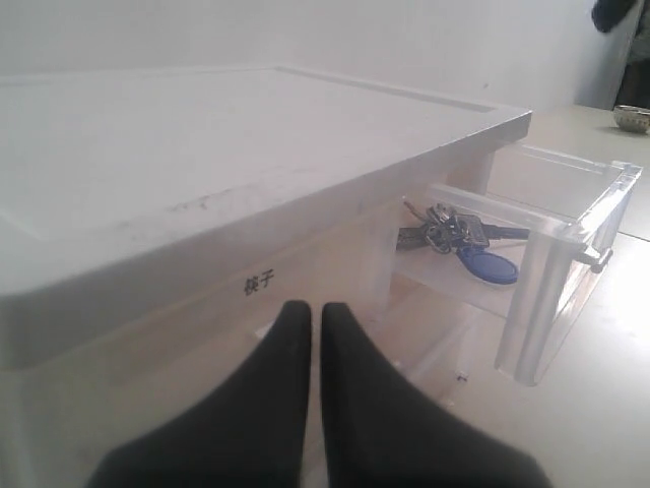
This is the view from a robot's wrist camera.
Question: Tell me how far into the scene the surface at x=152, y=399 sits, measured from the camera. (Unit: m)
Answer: That's 0.137 m.

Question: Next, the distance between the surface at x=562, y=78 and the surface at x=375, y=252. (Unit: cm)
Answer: roughly 149.4 cm

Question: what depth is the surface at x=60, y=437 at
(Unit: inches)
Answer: It's roughly 4.7 in from the lens.

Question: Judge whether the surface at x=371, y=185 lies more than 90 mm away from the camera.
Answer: Yes.

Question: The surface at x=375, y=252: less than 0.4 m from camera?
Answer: Yes.

